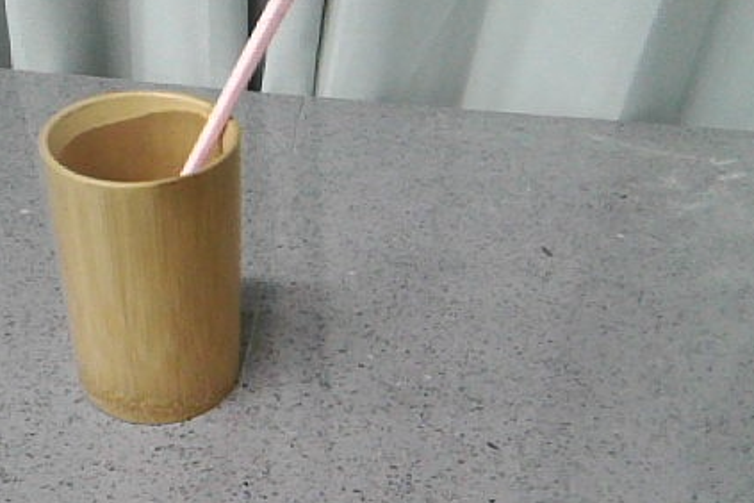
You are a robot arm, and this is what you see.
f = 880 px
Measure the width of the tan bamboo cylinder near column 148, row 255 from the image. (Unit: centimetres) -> The tan bamboo cylinder near column 148, row 255: about 7.4 centimetres.
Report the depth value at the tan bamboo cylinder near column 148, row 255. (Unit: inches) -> Depth: 13.5 inches.
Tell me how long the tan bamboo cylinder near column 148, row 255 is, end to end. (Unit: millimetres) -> I'd put the tan bamboo cylinder near column 148, row 255 at 146 millimetres.
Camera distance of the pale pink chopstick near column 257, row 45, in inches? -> The depth is 13.9 inches.
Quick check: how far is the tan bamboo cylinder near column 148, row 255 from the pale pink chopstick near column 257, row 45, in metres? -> Somewhere around 0.096 metres.
